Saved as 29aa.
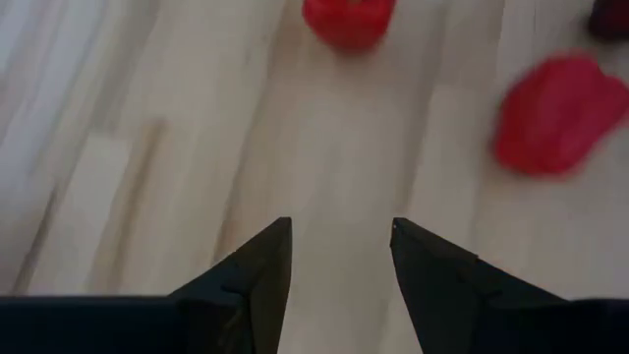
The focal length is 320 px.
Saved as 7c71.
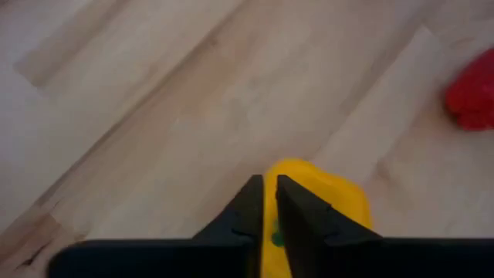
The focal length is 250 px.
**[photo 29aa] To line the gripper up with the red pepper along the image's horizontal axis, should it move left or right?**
right

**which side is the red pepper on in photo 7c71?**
right

